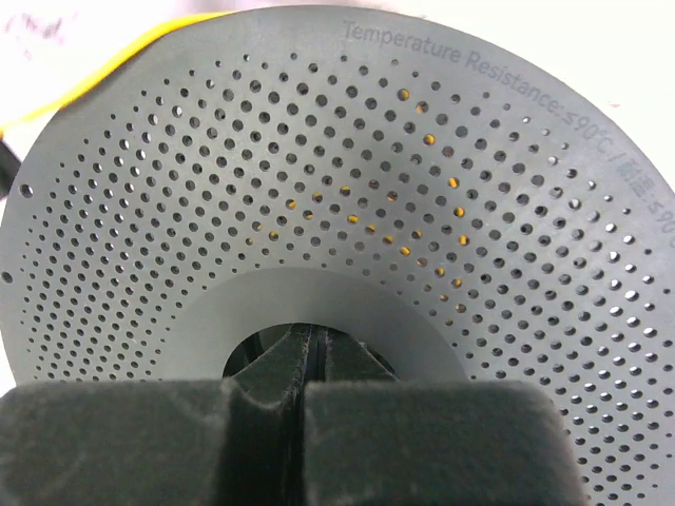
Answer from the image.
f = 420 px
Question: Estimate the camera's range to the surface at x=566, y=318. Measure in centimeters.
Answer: 9.5 cm

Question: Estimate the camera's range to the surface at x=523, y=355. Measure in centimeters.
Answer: 9.9 cm

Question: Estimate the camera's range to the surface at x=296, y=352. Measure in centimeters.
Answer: 9.6 cm

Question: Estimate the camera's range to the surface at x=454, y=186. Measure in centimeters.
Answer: 9.1 cm

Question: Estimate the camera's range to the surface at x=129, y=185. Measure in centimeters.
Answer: 10.7 cm

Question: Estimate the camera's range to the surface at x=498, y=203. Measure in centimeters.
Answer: 9.0 cm

